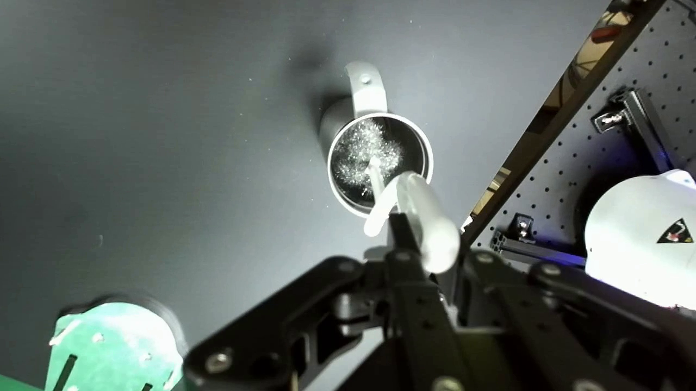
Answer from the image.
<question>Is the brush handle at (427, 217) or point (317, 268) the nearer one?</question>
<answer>Depth-wise, of the brush handle at (427, 217) and point (317, 268), the nearer is point (317, 268).</answer>
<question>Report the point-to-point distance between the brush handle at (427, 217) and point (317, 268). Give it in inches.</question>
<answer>As the crow flies, the brush handle at (427, 217) to point (317, 268) is 2 inches.</answer>
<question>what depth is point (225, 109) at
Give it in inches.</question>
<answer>Seen from the camera, point (225, 109) lies at a depth of 20 inches.</answer>
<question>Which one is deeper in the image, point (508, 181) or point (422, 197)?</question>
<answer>From the camera's viewpoint, the farther of point (422, 197) and point (508, 181) is point (508, 181).</answer>
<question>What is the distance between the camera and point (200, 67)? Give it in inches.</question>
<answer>Point (200, 67) appears at a camera distance of 20 inches.</answer>
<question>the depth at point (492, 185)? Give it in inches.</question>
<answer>Relative to the camera, point (492, 185) sits at a depth of 25 inches.</answer>
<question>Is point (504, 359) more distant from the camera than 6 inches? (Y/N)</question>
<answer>N</answer>
